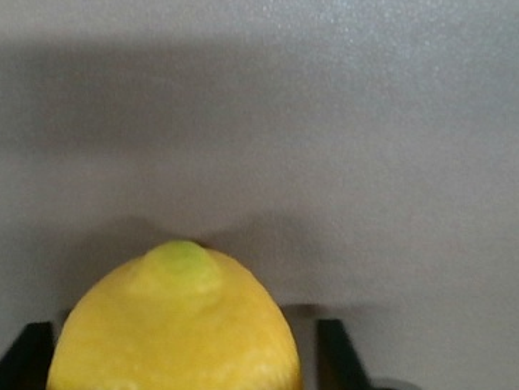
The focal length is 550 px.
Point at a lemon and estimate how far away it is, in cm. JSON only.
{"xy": [175, 379], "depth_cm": 11.5}
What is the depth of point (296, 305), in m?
0.159
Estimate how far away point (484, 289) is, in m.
0.158
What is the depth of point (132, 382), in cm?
11.5
